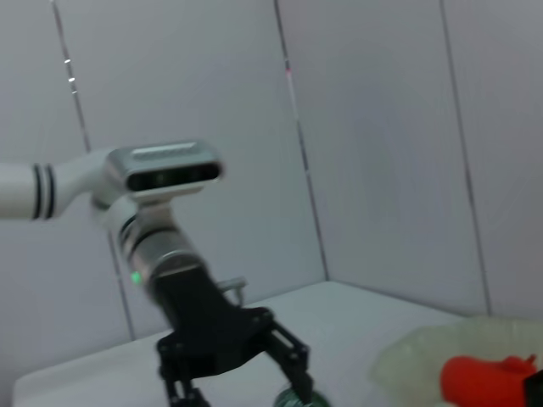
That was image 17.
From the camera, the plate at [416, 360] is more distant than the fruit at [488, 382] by 11.5 cm.
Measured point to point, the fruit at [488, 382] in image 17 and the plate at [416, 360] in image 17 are 12.0 cm apart.
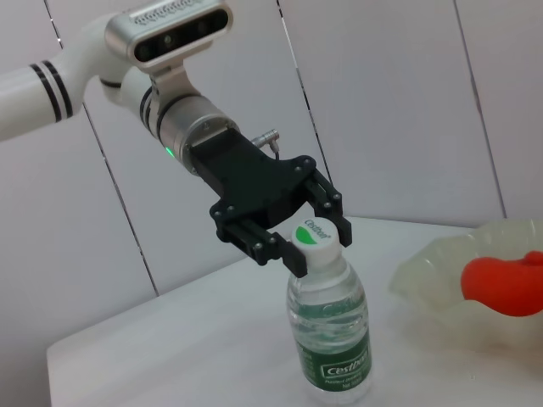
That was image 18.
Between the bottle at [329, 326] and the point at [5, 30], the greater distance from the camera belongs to the point at [5, 30].
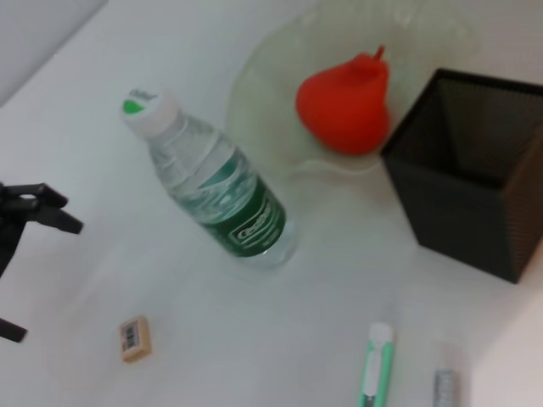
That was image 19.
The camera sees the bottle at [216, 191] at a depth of 34.2 cm.
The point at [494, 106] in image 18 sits 66.7 cm from the camera.
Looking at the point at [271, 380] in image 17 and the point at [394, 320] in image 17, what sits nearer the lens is the point at [271, 380] in image 17.
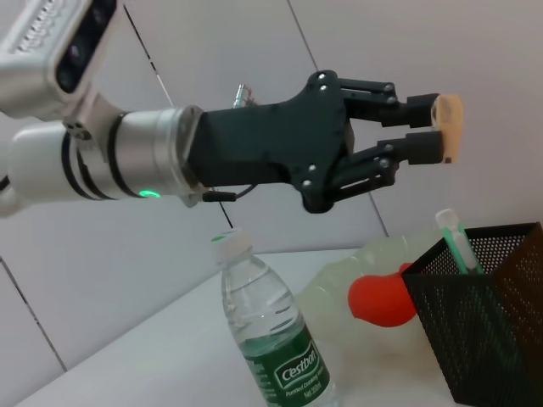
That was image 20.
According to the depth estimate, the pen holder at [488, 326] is 33.3 cm from the camera.
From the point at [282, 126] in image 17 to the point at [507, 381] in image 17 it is 68.5 cm.
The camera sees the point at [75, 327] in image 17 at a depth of 87.0 cm.
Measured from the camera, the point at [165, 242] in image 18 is 92.9 cm away.
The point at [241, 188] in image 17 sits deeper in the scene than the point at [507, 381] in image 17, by 55.5 cm.
